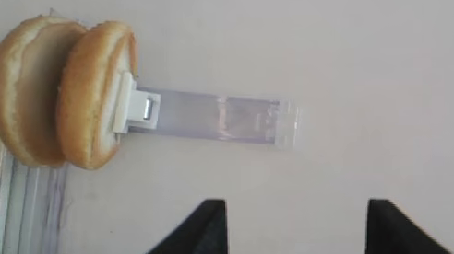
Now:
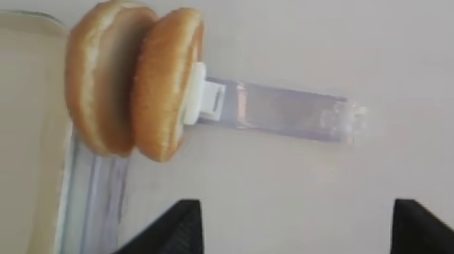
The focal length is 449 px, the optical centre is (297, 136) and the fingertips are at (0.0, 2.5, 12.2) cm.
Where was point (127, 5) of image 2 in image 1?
[54, 20]
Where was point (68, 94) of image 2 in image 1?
out of view
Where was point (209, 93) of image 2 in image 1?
[141, 102]
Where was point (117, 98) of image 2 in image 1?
[43, 109]
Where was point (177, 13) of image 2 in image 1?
[101, 26]
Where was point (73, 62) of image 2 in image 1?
out of view
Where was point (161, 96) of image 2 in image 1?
[82, 104]
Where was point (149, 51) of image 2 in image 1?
[71, 62]
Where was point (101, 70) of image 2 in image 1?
[24, 83]
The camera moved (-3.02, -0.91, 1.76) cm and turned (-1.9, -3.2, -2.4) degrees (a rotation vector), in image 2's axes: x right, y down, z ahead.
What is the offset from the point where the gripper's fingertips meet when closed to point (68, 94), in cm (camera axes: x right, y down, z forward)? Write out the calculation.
In image 1: out of view, so can't triangulate
Depth ≈ 23.0 cm
Right of the camera = (x - centre x) * depth / focal length = (68 - 297) * 23.0 / 449 = -11.7 cm
Down from the camera = (y - centre y) * depth / focal length = (94 - 136) * 23.0 / 449 = -2.2 cm
From the fingertips = (right, down, depth) - fingertips = (-11.7, -2.2, 23.0) - (0.0, 2.5, 12.2) = (-11.7, -4.7, 10.8) cm
If I closed now, would that point be between the fingertips? no
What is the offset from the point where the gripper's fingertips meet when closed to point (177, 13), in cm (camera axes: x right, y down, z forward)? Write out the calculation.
In image 1: (101, 26)
Lens distortion: small
With the camera's turn undone = (101, 26) rotated by (1.9, 3.2, 2.4) degrees = (134, 5)
Disparity in x = 134 - 177 = -43 px
Pixels from centre = 134 - 297 = -163 px
Depth = (focal length * move right - pixels from centre * move ahead) / disparity = (449 * (-3.02) - (-163) * 1.76) / (-43) = (-1355.98 - (-286.88)) / (-43) = -1069.1 / (-43) = 24.9 cm
Right of the camera = (x - centre x) * depth / focal length = (177 - 297) * 24.9 / 449 = -6.7 cm
Down from the camera = (y - centre y) * depth / focal length = (13 - 136) * 24.9 / 449 = -6.8 cm
From the fingertips = (right, down, depth) - fingertips = (-6.7, -6.8, 24.9) - (0.0, 2.5, 12.2) = (-6.7, -9.3, 12.7) cm
If I closed now, would that point be between the fingertips? no
